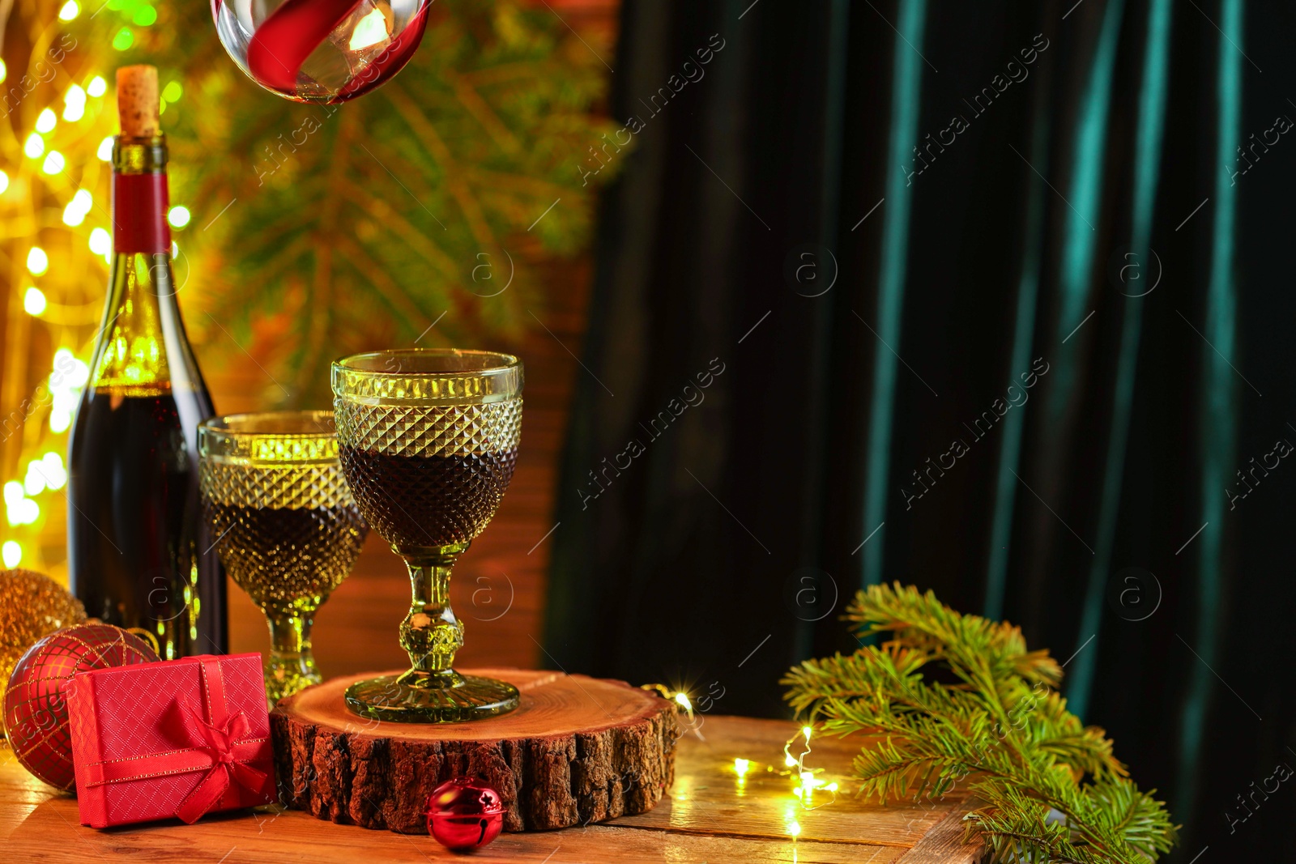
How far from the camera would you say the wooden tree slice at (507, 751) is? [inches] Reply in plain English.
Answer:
34.9 inches.
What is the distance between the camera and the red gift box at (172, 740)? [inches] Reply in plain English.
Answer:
Maybe 35.1 inches.
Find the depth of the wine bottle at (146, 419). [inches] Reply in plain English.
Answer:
40.0 inches, roughly.
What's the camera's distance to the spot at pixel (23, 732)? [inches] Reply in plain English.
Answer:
35.8 inches.
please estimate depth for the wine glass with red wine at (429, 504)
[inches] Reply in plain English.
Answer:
Its depth is about 35.9 inches.
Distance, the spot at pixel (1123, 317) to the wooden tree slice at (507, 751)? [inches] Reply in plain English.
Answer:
Around 19.0 inches.
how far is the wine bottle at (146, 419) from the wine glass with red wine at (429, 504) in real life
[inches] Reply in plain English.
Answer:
About 7.4 inches apart.
